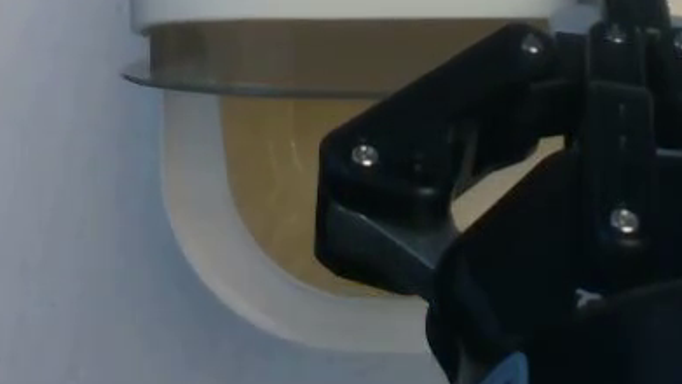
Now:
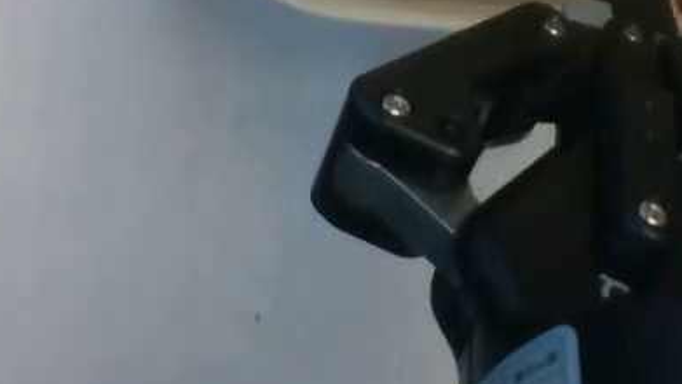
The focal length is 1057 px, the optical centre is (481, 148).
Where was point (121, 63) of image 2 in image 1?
[131, 335]
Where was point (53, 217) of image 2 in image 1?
out of view
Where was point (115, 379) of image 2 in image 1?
out of view
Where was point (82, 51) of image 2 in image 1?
[99, 326]
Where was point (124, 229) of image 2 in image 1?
out of view
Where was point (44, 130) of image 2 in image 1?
out of view
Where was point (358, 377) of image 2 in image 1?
out of view
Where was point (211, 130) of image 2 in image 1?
out of view
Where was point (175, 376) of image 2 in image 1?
out of view
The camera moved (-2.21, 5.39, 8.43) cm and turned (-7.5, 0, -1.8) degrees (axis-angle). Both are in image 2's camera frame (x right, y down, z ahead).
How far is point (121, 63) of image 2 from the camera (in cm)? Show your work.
Match in image 1: (131, 335)
Lens distortion: small
Without the rotation = (131, 335) rotated by (7.5, 0, 1.8) degrees = (132, 184)
Disparity in y = 184 − 63 = 121 px
Pixels from centre = 184 − 148 = 36 px
Depth = (focal length × move down − pixels from centre × move ahead) ÷ disparity = (1057 × 5.39 − 36 × 8.43) ÷ 121 = (5697.23 − 303.48) ÷ 121 = 5393.75 ÷ 121 = 44.6 cm
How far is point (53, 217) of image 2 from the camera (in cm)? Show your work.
Match in image 1: out of view, so can't triangulate
Depth by eye ≈ 46.6 cm
